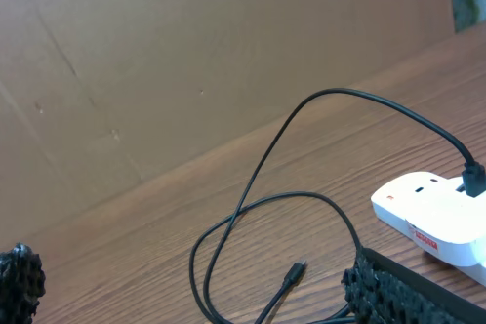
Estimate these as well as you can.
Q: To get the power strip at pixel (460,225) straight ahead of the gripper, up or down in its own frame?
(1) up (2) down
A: 2
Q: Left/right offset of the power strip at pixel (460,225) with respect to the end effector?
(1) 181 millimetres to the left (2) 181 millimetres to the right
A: 2
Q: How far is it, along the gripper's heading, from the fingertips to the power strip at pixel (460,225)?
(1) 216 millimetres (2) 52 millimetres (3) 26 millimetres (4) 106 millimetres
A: 4
